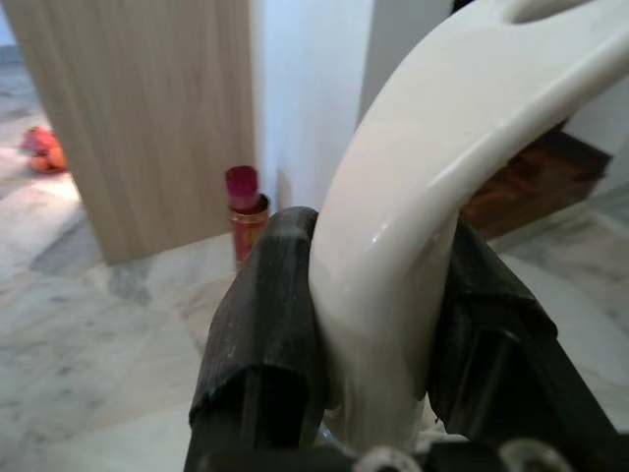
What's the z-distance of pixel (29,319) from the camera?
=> about 0.974 m
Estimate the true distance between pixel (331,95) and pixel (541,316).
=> about 0.721 m
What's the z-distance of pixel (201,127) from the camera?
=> about 0.986 m
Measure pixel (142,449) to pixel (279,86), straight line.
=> about 0.810 m
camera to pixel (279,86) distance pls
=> about 0.899 m
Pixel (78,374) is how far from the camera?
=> about 0.876 m
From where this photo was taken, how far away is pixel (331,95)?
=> about 0.735 m
